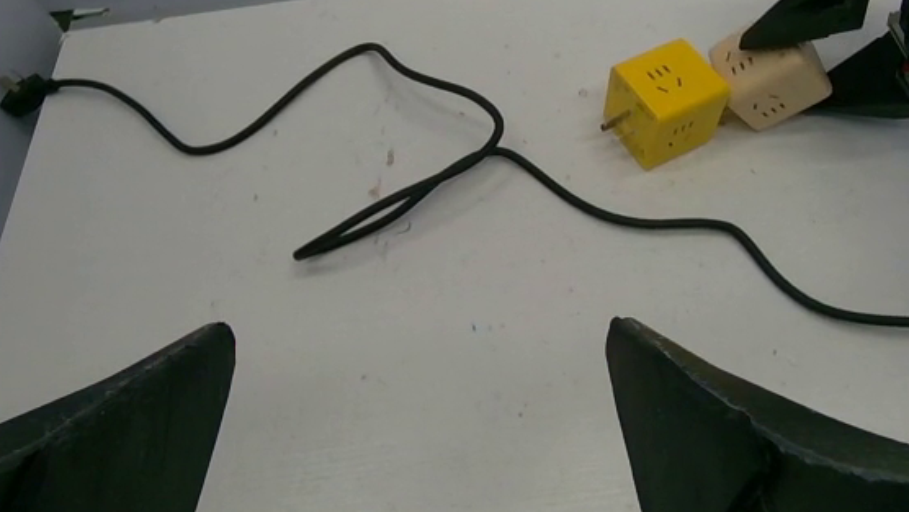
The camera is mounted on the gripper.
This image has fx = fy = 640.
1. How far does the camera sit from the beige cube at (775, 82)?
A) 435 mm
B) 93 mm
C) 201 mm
A
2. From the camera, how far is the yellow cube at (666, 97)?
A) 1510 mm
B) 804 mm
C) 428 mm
C
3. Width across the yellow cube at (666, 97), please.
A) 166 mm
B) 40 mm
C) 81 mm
C
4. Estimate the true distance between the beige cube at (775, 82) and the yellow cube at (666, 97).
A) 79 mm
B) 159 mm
A
